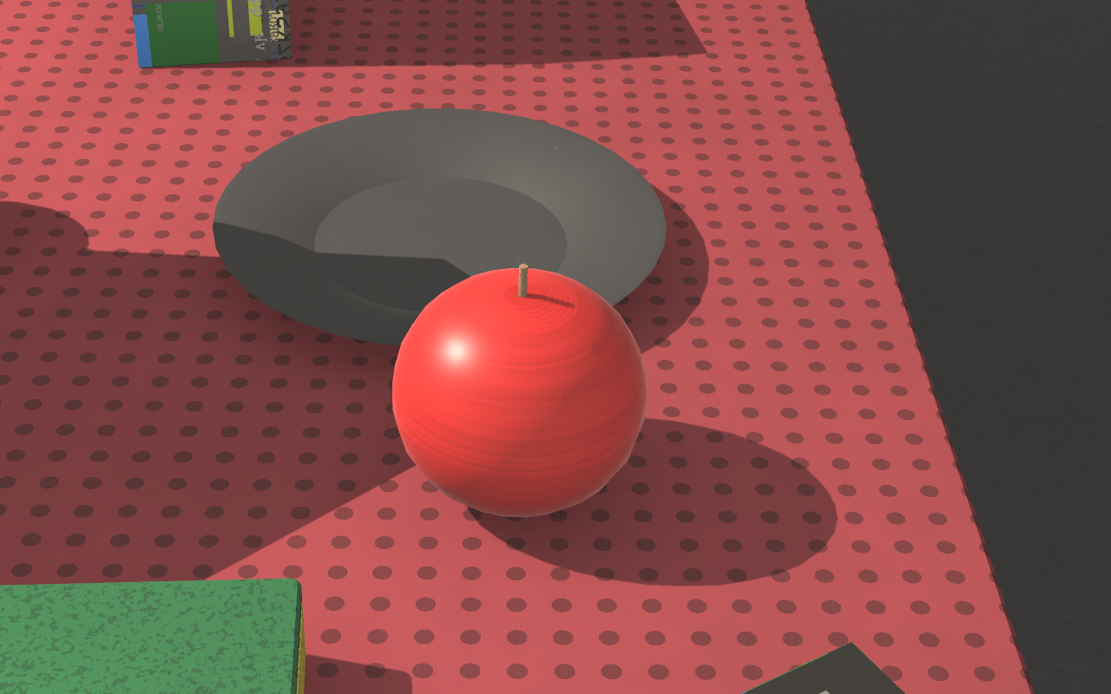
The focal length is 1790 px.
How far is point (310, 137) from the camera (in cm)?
71.0
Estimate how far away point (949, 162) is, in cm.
212.1
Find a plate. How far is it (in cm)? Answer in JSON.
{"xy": [430, 215], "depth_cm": 68.6}
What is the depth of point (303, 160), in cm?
70.0
